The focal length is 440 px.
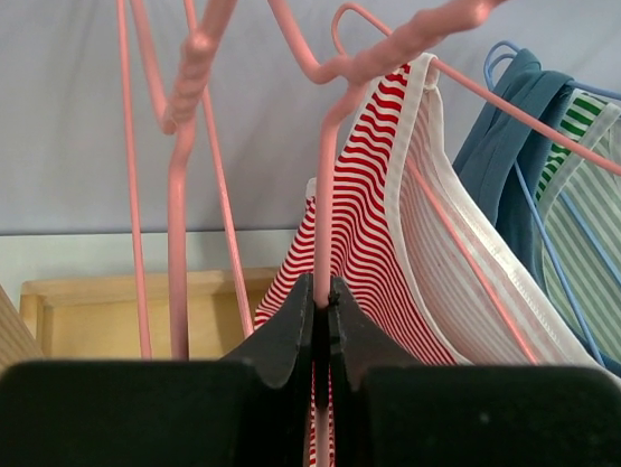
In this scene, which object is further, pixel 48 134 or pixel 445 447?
pixel 48 134

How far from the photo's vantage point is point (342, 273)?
15.43 inches

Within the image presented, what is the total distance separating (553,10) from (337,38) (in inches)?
7.71

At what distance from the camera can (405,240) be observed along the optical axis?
0.326 m

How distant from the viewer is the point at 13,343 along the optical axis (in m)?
0.256

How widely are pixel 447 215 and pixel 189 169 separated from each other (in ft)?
0.972

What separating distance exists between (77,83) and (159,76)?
0.211 feet

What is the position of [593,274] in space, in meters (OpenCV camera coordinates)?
(0.237, 0.035, 0.352)

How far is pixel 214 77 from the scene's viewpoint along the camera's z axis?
0.360 metres

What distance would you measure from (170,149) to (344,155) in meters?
0.208

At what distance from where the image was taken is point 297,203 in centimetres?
59.9

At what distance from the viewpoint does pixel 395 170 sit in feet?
0.979

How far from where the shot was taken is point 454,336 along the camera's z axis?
0.315 meters

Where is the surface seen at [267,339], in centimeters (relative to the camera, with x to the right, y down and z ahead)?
(-0.8, 2.1, 8.8)

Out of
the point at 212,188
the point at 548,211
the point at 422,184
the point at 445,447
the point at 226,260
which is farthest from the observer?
the point at 226,260

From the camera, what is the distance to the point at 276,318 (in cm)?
10.2

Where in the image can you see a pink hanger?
[325,212]

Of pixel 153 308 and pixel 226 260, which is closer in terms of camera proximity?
pixel 153 308
